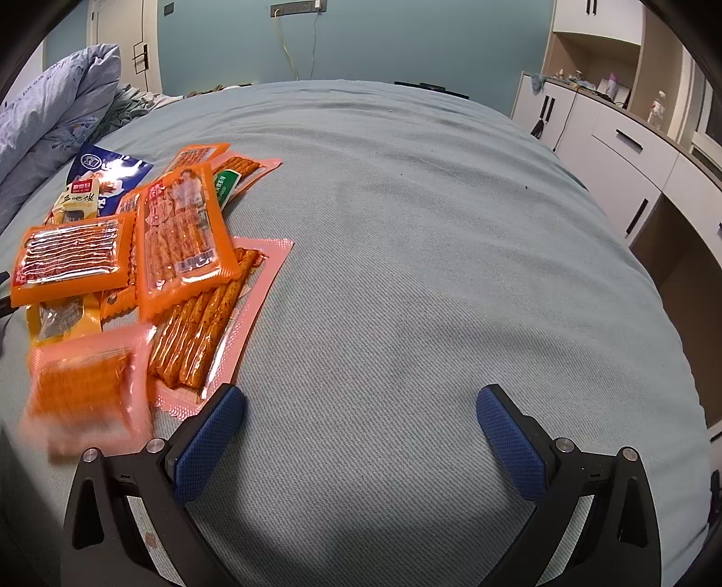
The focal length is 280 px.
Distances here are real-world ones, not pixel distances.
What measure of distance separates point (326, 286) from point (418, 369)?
0.06 m

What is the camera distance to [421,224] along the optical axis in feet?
0.59

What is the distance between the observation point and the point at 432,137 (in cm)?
30.6

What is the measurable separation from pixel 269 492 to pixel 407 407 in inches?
2.40

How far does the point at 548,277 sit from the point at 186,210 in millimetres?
233

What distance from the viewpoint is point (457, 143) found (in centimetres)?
30.3

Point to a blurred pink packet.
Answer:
[85,384]

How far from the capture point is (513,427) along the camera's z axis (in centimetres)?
7.5

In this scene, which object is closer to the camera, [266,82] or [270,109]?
[270,109]

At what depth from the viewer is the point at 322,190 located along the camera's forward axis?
7.86 inches

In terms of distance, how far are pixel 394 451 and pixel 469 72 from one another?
1.81 m

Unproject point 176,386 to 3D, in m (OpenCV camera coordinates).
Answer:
(-0.078, 0.037, 0.097)

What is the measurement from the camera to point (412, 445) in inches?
3.61

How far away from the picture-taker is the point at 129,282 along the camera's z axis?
0.383ft

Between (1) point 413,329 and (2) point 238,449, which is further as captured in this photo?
(1) point 413,329

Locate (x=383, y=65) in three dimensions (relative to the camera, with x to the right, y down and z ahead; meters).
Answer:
(0.131, -1.301, 1.170)

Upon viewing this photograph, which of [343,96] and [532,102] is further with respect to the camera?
[532,102]

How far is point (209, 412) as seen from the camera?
0.259 feet
